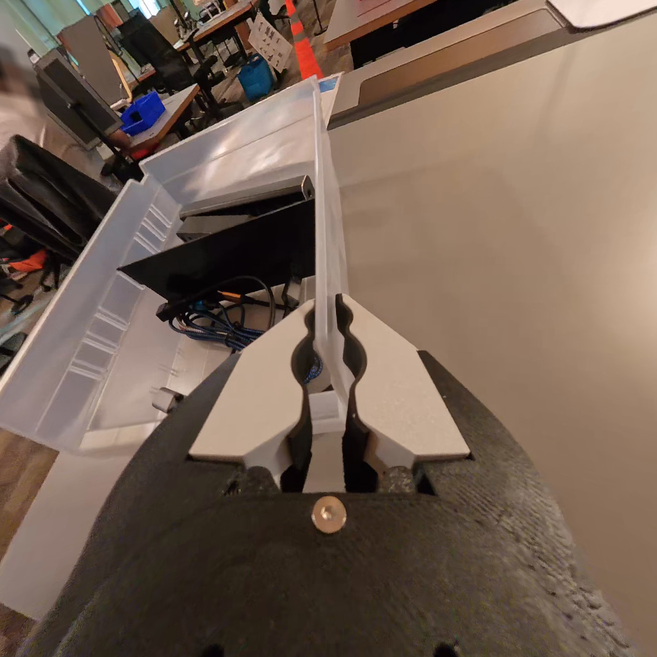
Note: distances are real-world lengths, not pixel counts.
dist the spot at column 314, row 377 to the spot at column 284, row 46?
4391 mm.
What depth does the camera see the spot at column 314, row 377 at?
201 mm.
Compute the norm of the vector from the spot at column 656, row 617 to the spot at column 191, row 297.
324 mm.
